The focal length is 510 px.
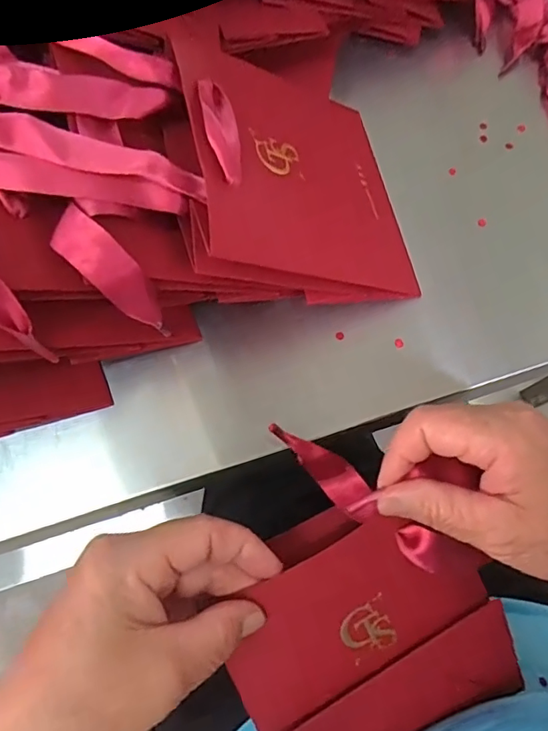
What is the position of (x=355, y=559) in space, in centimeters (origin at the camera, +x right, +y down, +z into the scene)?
(4.0, 9.6, 25.2)

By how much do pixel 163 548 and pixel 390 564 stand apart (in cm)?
11.4

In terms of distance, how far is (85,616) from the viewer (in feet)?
0.607

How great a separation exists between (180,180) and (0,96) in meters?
0.088

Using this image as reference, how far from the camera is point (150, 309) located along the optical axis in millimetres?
232

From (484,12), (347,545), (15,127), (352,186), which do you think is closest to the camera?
(15,127)

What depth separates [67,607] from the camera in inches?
7.49

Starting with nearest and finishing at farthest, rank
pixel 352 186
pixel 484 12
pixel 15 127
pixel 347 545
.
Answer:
pixel 15 127
pixel 347 545
pixel 352 186
pixel 484 12

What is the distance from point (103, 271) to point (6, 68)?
10.9cm

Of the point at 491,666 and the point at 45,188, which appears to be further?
the point at 491,666

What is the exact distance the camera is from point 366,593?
25.2cm

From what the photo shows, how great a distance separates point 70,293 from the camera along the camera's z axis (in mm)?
227

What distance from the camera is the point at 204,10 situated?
0.308m

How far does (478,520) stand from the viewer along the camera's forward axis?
0.221 m

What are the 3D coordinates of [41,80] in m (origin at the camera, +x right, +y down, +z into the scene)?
(-0.107, -0.131, 0.235)

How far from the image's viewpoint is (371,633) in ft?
0.829

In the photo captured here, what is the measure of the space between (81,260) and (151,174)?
0.158 feet

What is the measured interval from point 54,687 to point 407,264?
261 millimetres

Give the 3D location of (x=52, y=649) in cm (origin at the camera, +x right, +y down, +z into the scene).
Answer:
(-7.9, 10.2, 18.2)

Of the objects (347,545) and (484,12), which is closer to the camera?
(347,545)

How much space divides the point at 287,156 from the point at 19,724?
0.269 meters

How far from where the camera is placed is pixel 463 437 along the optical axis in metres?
0.221

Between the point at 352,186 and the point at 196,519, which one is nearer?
the point at 196,519
